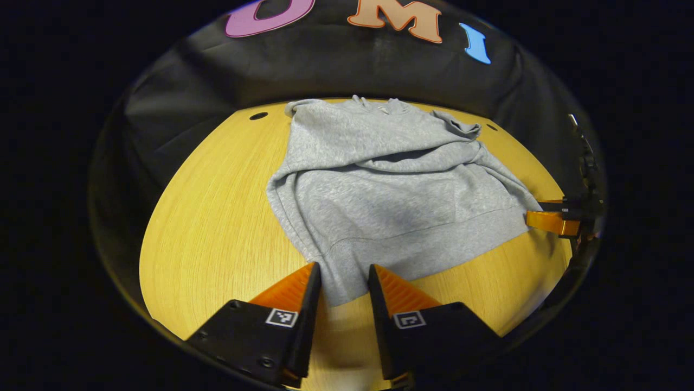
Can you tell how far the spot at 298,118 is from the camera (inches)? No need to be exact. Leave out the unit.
10
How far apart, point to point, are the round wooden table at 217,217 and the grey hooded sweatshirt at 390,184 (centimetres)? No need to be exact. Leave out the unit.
22
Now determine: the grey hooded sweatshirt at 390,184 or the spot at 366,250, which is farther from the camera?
grey hooded sweatshirt at 390,184
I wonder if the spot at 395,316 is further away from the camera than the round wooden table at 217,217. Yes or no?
no
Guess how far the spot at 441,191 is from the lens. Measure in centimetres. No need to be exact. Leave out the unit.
19
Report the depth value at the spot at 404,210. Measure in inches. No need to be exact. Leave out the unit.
7
